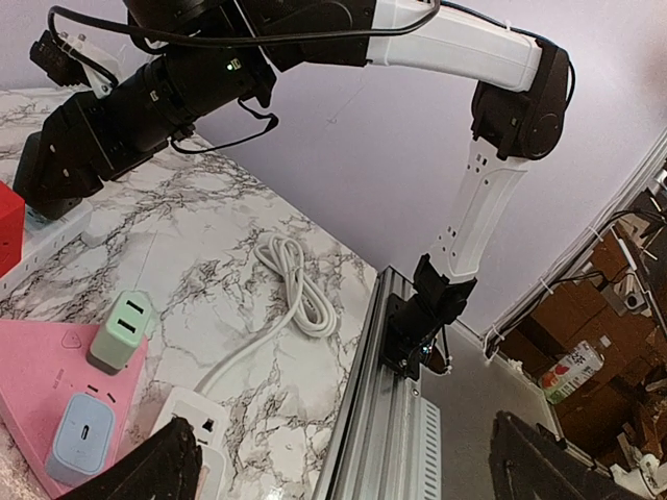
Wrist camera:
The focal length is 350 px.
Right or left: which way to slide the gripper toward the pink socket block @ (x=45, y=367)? left
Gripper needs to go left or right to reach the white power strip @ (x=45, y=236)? left
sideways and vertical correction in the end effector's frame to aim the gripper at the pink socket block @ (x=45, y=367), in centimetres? 18.6 centimetres left, then 4.2 centimetres down
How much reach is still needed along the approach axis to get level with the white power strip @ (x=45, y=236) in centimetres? 15.8 centimetres
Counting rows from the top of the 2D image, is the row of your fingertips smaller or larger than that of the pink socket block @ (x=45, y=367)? larger
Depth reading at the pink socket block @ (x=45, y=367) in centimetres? 16.0 centimetres
